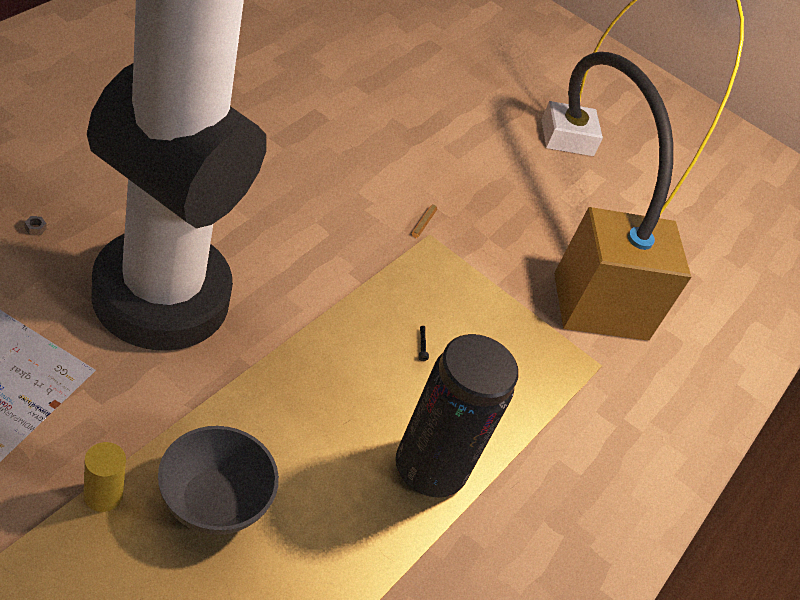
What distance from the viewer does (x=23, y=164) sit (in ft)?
3.283

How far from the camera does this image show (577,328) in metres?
1.027

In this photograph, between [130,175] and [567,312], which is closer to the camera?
[130,175]

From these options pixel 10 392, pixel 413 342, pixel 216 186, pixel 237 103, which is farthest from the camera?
pixel 237 103

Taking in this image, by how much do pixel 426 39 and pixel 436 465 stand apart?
0.648 meters

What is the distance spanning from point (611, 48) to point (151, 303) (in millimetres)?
769

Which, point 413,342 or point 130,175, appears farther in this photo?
point 413,342

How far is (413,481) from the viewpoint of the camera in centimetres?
85.4

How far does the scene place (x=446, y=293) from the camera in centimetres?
102.0

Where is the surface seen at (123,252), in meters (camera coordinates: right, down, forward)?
(-0.232, -0.040, 0.885)

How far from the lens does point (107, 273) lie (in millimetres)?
895

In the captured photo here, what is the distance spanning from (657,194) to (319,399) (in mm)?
362

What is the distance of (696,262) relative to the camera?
1.143 m

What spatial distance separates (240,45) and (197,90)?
502mm

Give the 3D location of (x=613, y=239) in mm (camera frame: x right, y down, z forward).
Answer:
(198, -56, 980)

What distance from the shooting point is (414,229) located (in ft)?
3.489

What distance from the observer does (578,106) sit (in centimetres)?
118.6
